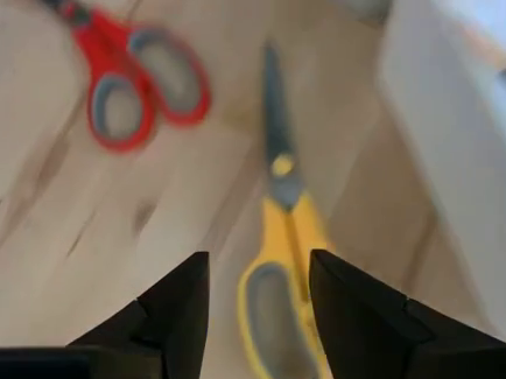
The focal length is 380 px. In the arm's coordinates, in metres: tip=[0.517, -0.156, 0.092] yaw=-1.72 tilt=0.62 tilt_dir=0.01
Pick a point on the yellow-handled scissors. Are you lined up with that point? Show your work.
Yellow-handled scissors: pixel (278, 306)
Where the gripper would land, going straight down: (271, 289)
Offset right in the picture ≈ 0.003 m
Offset up in the picture ≈ -0.009 m
Picture right, in the arm's axes = (cos(yaw), sin(yaw)) = (cos(-1.72), sin(-1.72)) = (-0.149, -0.989)
Picture up, in the arm's axes = (-sin(yaw), cos(yaw)) = (0.989, -0.149)
Move = offset right * picture right + offset up * picture up = 0.003 * (-0.149, -0.989) + (-0.009) * (0.989, -0.149) = (-0.009, -0.002) m
New position = tip + move = (0.517, -0.156) + (-0.009, -0.002) = (0.508, -0.158) m
Length of the move = sqrt((-0.009)^2 + (-0.002)^2) = 0.009 m
Lined up (within 0.02 m)? 0.009 < 0.02, so yes
